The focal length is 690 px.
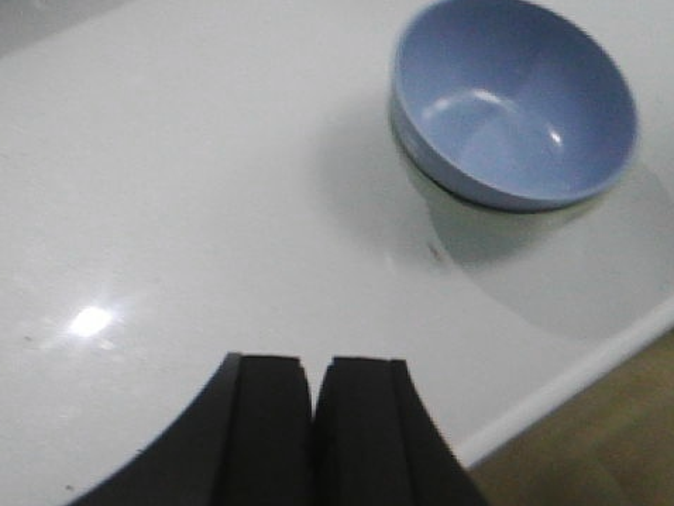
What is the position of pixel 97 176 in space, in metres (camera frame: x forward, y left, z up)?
(0.430, 0.150, 0.048)

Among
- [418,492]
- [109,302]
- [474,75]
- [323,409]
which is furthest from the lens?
[474,75]

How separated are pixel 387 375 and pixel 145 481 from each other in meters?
0.043

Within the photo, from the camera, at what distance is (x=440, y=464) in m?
0.087

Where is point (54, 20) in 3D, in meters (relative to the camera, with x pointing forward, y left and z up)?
(0.503, 0.207, 0.170)

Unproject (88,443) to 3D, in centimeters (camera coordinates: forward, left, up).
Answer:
(35.2, 12.7, -9.7)

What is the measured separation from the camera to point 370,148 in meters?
0.439

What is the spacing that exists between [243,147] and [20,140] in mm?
146

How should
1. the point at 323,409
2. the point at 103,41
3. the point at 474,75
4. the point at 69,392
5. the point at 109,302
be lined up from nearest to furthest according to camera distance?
the point at 323,409
the point at 69,392
the point at 109,302
the point at 474,75
the point at 103,41

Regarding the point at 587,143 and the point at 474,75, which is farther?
the point at 474,75

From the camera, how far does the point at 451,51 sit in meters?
0.411

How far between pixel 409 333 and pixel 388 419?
11.09 inches

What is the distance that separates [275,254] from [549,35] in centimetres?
20.1

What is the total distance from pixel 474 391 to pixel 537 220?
3.66 inches

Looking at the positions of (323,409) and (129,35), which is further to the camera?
(129,35)

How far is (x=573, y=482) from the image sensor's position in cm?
106.0

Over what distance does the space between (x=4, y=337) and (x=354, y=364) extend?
0.328 m

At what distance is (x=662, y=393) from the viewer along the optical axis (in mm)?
1122

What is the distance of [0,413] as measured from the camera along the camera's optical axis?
36.0cm

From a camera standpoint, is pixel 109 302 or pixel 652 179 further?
pixel 652 179

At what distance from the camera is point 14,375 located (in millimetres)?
370

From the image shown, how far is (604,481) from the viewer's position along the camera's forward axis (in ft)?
3.473

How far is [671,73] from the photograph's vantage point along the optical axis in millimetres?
461
